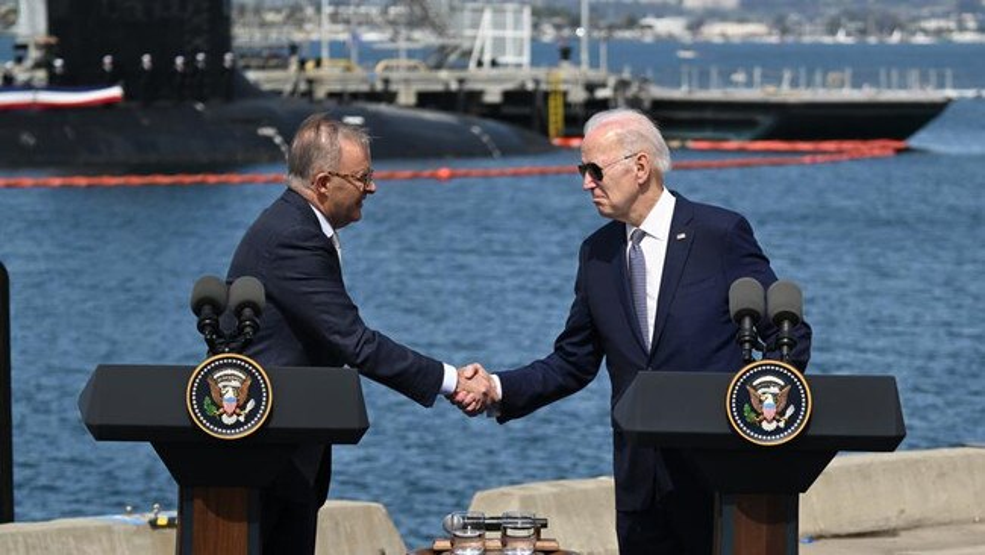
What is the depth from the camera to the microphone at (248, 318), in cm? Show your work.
Edges: (243, 276), (243, 350)
Actual span across the line of sight ≈ 20.8 cm
Span in pixels = 350 − 276 = 74 px
Focal length ≈ 4010 px
Distance = focal length × actual span / span in pixels = 4010 × 20.8 / 74 = 1127.1 cm
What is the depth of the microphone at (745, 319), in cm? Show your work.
Edges: (746, 277), (746, 363)
Actual span across the line of sight ≈ 24.0 cm
Span in pixels = 363 − 277 = 86 px
Distance = focal length × actual span / span in pixels = 4010 × 24.0 / 86 = 1119.1 cm
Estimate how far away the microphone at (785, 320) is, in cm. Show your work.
Edges: (785, 279), (785, 360)
Actual span across the line of sight ≈ 22.2 cm
Span in pixels = 360 − 279 = 81 px
Distance = focal length × actual span / span in pixels = 4010 × 22.2 / 81 = 1099.0 cm
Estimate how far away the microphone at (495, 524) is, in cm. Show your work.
Edges: (442, 523), (548, 520)
Actual span across the line of sight ≈ 32.7 cm
Span in pixels = √((548 − 442)² + (523 − 520)²) = 106 px
Distance = focal length × actual span / span in pixels = 4010 × 32.7 / 106 = 1237.0 cm
